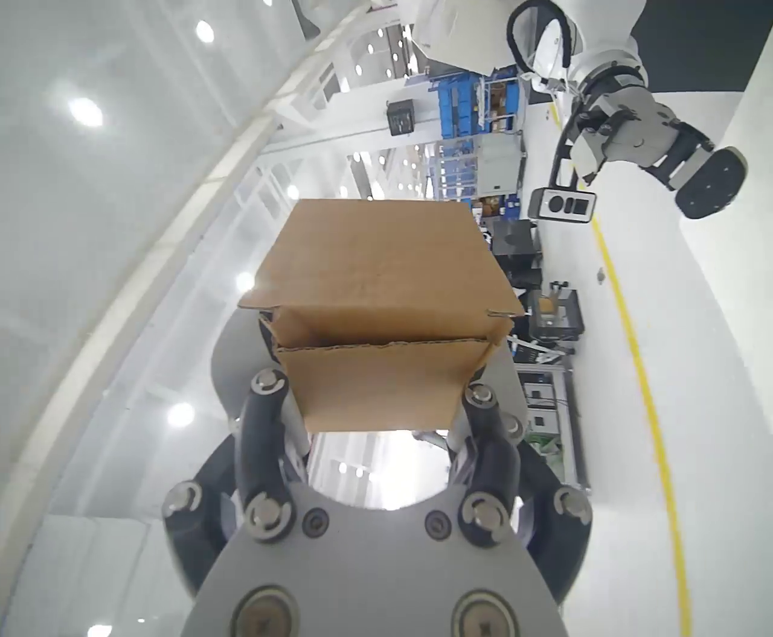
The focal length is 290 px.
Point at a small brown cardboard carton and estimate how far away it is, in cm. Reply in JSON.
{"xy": [384, 304], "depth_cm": 8.4}
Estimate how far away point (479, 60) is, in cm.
87.5
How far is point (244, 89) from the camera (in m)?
5.902
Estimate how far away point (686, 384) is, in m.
1.323
